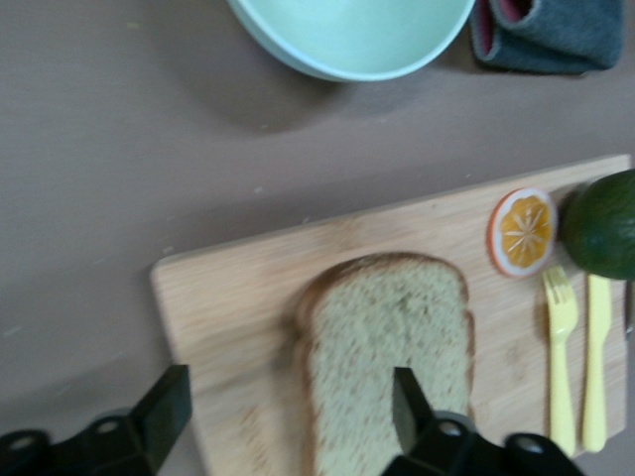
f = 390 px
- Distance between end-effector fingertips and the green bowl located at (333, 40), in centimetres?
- 16.3 cm
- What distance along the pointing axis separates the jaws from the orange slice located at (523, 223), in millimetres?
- 89 mm
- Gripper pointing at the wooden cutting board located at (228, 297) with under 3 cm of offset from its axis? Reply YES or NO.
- NO
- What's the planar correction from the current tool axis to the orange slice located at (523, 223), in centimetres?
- right: 14.3 cm, up: 6.0 cm
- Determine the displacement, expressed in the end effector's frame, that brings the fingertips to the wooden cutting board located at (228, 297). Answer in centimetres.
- left: 3.5 cm, up: 2.7 cm, forward: 3.4 cm
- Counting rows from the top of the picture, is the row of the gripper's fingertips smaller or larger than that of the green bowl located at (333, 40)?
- larger
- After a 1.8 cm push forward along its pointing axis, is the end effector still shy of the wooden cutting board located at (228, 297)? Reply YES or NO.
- YES
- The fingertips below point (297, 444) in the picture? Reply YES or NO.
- NO
